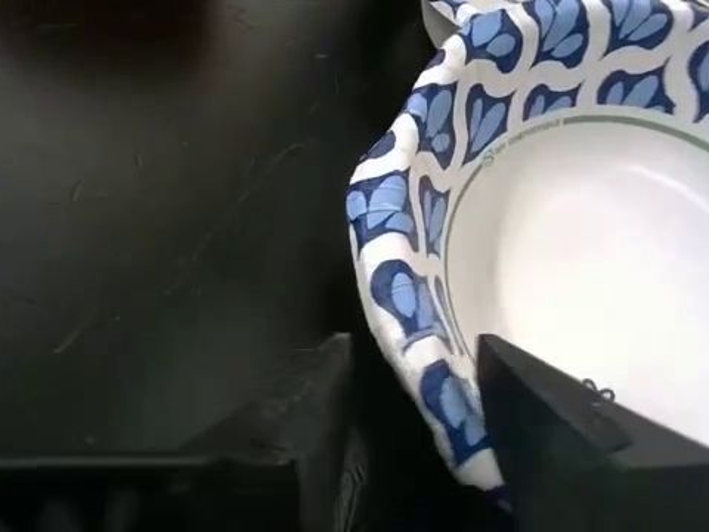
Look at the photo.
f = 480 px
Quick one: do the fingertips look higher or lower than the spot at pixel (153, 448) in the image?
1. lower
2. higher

2

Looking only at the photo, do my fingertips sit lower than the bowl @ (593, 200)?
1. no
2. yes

2

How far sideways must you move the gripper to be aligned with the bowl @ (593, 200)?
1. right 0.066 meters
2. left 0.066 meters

1

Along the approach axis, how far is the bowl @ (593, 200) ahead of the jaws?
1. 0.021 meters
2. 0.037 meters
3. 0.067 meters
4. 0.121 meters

3

